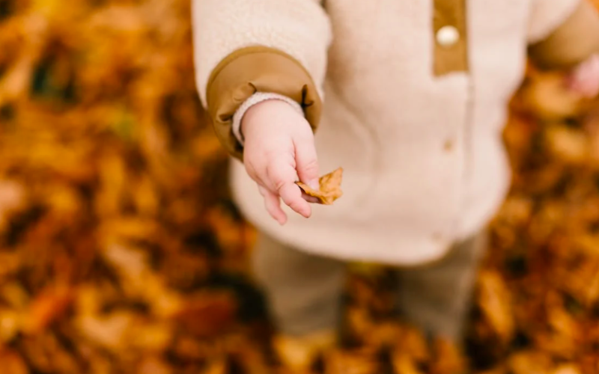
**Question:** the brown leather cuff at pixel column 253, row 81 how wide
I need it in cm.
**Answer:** 8.1 cm

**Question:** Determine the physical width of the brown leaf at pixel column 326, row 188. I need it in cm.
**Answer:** 2.6 cm

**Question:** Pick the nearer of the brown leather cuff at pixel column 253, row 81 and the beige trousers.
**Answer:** The brown leather cuff

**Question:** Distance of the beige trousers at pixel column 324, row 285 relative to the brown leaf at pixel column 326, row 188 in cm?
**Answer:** 45.0 cm

